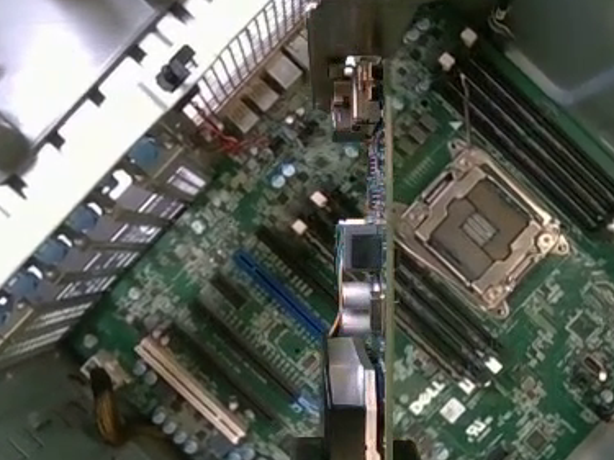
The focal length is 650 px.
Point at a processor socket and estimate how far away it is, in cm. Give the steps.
Position in the image: (474, 228)
Endpoints: (428, 186), (526, 273)
Span in the image = sqrt((526 - 428)**2 + (273 - 186)**2) = 131 px
Actual span ~ 8.2 cm
Depth = focal length * actual span / span in the image = 650 * 8.2 / 131 = 40.7 cm
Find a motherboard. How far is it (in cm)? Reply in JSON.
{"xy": [546, 279], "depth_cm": 40.8}
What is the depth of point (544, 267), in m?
0.408
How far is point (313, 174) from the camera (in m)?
0.404
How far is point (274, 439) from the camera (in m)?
0.409
